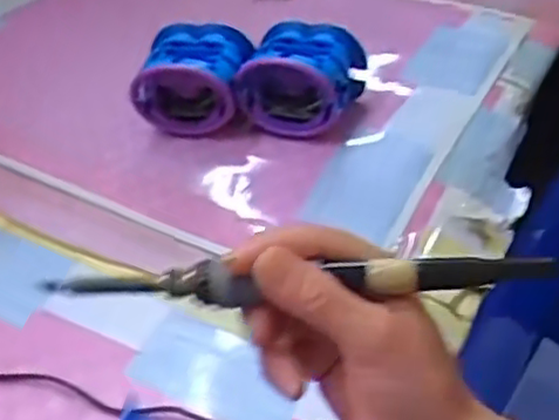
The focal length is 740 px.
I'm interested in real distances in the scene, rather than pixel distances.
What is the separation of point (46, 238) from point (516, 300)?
55.7 centimetres

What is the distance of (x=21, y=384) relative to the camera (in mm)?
451

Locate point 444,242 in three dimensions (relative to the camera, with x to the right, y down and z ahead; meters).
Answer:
(0.119, 0.023, 0.538)

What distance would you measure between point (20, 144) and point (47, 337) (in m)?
0.23

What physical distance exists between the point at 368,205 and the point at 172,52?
200 millimetres

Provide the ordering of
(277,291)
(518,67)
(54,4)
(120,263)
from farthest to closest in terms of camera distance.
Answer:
1. (54,4)
2. (518,67)
3. (120,263)
4. (277,291)

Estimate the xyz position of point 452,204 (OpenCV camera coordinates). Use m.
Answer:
(0.128, -0.004, 0.550)

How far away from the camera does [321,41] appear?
593 mm

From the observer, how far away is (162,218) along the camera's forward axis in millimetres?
554

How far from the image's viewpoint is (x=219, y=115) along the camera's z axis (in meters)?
0.58

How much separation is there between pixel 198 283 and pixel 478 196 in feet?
1.05

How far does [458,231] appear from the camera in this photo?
54.0 centimetres

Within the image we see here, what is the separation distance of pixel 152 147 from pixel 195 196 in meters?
0.08

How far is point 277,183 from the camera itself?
569 mm

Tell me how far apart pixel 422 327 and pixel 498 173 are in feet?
1.05

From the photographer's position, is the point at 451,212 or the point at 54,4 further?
the point at 54,4

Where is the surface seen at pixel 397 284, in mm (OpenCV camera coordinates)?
(49, 31, 309)

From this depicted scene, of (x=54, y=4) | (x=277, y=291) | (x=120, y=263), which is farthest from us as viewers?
(x=54, y=4)

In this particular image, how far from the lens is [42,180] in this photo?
0.60 m

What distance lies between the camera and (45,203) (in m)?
0.58

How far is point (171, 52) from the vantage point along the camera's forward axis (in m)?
0.59

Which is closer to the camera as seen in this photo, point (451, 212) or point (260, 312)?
point (260, 312)
